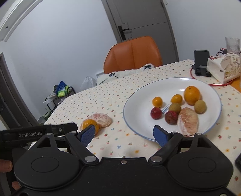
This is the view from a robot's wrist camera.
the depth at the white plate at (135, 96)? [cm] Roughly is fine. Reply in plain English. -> It's about 27 cm away.
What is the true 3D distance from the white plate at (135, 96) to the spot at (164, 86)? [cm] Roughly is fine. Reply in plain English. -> About 8 cm.
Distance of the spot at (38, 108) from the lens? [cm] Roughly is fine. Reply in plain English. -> Somewhere near 212 cm.
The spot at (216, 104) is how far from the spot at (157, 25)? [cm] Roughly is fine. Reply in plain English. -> It's about 166 cm.
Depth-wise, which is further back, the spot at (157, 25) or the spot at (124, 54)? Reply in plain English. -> The spot at (157, 25).
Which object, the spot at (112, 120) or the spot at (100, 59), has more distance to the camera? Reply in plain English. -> That would be the spot at (100, 59).
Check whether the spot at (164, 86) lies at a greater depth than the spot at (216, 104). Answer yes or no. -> yes
